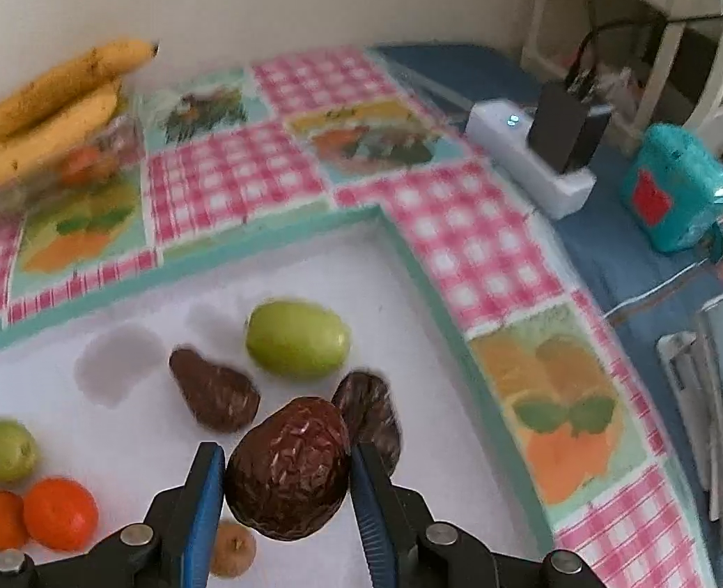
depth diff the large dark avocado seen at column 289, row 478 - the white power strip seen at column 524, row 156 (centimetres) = -20.0
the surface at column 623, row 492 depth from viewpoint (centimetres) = 19.5
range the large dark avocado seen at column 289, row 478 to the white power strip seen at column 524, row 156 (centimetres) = 29.4
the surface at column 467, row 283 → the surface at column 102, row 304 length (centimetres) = 22.2
